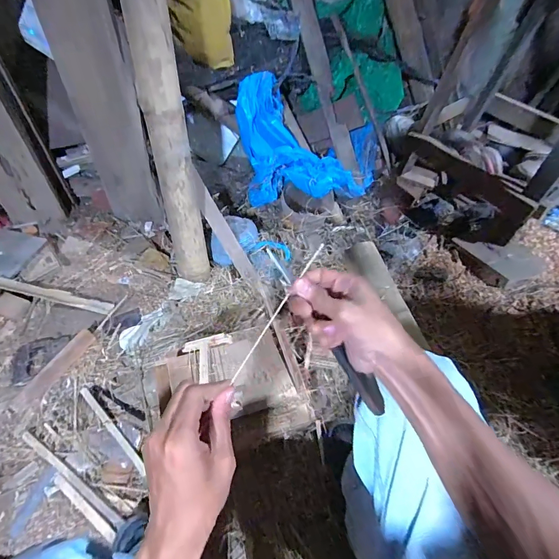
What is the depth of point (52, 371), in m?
0.833
